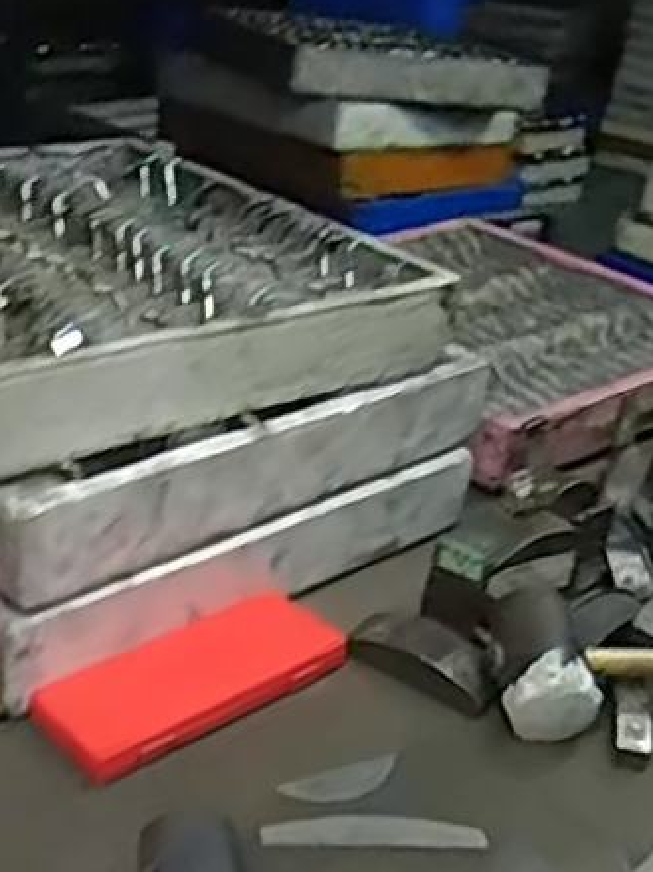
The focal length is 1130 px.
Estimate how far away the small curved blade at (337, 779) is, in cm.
82.5
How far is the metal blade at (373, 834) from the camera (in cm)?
79.6
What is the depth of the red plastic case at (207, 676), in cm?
89.5
